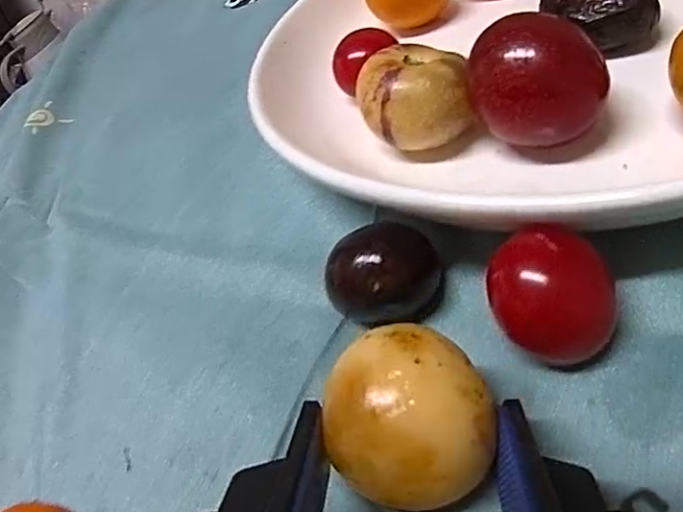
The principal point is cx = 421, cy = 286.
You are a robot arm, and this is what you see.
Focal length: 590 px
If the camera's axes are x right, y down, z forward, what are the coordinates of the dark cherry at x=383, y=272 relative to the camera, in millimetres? (-8, 1, 149)
